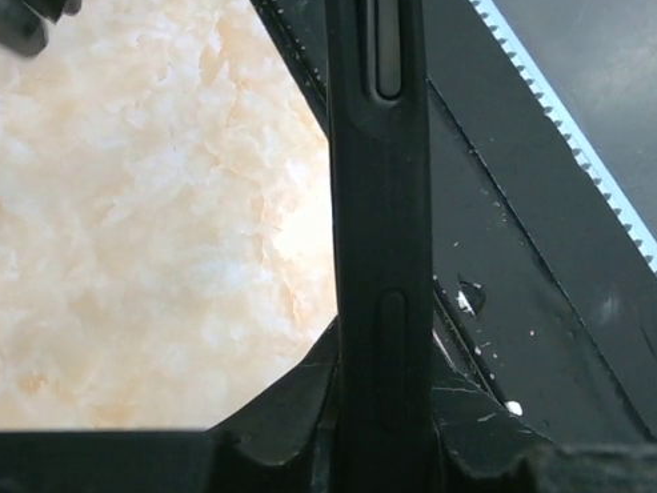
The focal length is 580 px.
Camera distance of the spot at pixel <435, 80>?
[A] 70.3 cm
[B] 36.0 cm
[B] 36.0 cm
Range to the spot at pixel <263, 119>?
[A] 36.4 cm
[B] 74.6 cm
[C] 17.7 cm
[A] 36.4 cm
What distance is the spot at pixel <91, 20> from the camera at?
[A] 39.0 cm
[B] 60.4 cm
[A] 39.0 cm
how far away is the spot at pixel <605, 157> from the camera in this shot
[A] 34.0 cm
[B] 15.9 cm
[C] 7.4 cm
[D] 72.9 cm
[A] 34.0 cm
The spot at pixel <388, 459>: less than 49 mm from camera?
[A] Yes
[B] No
[B] No
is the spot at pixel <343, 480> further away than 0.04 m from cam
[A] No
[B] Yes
[B] Yes
